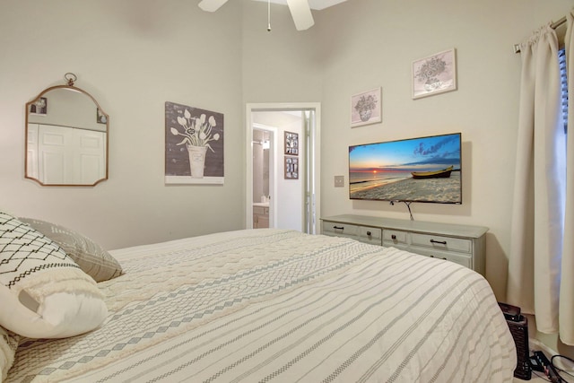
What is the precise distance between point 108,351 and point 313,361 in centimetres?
43

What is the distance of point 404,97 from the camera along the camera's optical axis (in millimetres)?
2529

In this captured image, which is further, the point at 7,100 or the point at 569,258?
the point at 7,100

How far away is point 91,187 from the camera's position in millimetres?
2115

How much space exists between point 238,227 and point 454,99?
8.48 feet

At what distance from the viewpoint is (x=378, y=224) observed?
88.4 inches

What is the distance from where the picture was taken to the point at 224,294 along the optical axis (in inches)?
33.4

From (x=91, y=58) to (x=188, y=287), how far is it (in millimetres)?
2211

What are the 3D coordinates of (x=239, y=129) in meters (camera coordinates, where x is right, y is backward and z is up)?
(-0.59, -3.19, 0.76)

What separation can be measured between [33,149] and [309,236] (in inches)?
81.6

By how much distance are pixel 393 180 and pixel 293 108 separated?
147 cm

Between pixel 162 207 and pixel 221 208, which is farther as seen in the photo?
pixel 221 208

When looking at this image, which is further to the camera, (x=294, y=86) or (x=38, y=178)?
(x=294, y=86)

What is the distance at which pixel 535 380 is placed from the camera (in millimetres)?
1559

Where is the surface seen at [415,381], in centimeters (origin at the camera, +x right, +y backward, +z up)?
(28, -56, -41)

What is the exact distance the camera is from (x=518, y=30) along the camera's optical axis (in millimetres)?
1908

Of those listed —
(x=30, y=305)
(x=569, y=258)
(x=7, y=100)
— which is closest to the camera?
(x=30, y=305)

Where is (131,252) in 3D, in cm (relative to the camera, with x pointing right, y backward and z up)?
(-83, -138, -32)

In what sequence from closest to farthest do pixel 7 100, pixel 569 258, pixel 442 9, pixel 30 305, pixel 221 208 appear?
pixel 30 305
pixel 569 258
pixel 7 100
pixel 442 9
pixel 221 208

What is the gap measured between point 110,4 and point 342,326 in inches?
116

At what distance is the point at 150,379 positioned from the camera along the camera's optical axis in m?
0.46

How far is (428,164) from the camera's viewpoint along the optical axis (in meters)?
2.29

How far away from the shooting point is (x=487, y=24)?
2.05 metres
